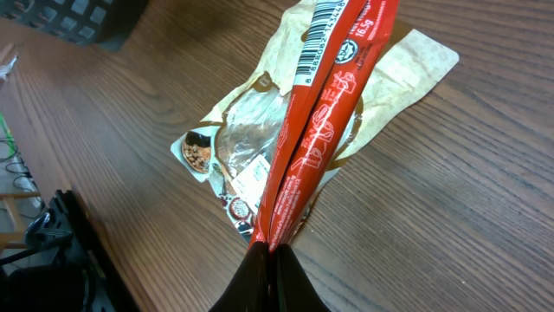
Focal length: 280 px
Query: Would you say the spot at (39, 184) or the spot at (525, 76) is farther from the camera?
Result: the spot at (39, 184)
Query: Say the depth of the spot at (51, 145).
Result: ~0.474 m
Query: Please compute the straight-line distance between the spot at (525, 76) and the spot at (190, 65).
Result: ~0.323 m
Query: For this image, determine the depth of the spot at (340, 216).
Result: ~0.232 m
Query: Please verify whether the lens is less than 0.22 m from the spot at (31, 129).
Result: no
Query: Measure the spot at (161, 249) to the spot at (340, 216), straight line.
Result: ~0.209 m
